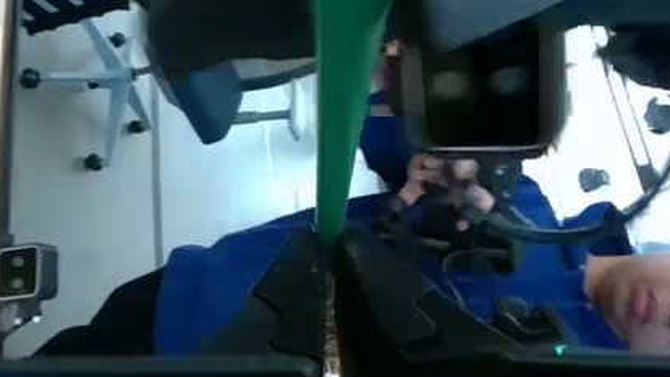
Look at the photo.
Depth reading at the point at (256, 135)? Report lengths in m. Reply in plain English. From the viewpoint of this photo, the point at (256, 135) is 3.85 m away.
Is the point at (146, 160) set back farther from the camera than the point at (117, 127)? Answer yes or no. Yes
which one closer to camera, the point at (104, 199) or the point at (327, 149)? Reply in plain English. Weighing the point at (104, 199) against the point at (327, 149) for camera distance, the nearer is the point at (327, 149).
What depth does the camera see the point at (227, 86) at? Report lengths in m. Reply in plain English. The camera's distance to the point at (227, 86) comes out to 1.96 m.
Taking 1.2 m as the threshold, is the point at (33, 146) beyond it from the camera? Answer yes or no. Yes
Not the pixel distance, the real one: how far is the point at (227, 86) from the point at (117, 127)? Report lengths in m. Reply in plain English. The vector from the point at (227, 86) to the point at (117, 127) has a length of 0.46 m.
